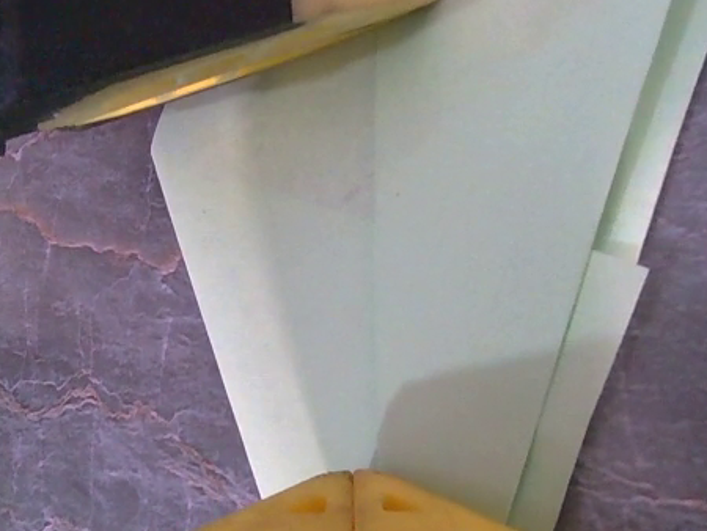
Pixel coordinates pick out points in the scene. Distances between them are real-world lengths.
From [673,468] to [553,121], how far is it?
0.160ft

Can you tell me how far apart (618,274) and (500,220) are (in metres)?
0.02

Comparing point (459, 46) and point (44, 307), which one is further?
point (44, 307)

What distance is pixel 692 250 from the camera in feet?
0.25

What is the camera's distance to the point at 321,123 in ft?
0.36

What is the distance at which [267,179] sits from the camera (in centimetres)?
11.4

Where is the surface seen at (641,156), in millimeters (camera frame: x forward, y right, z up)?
(82, 39, 15)

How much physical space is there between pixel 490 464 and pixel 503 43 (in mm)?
62

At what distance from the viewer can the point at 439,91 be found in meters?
0.10

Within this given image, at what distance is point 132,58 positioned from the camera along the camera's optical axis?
0.217 ft

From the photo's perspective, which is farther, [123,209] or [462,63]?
[123,209]

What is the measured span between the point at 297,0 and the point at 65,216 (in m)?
0.10

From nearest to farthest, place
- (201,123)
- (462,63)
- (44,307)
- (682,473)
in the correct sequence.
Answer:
(682,473) < (462,63) < (201,123) < (44,307)

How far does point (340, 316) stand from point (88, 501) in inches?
2.86

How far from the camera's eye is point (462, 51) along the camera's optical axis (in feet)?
0.32

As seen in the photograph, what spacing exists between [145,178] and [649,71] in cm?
10.0

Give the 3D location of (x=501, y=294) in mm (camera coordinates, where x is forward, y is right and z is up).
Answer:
(88, 21, -4)

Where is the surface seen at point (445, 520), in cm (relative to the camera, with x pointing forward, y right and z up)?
(7.5, 1.1, -3.1)

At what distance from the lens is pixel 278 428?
106mm

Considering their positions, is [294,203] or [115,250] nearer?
[294,203]

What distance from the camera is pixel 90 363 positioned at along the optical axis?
134mm

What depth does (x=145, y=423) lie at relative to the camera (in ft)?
0.40

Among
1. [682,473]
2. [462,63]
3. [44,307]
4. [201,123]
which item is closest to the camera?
[682,473]
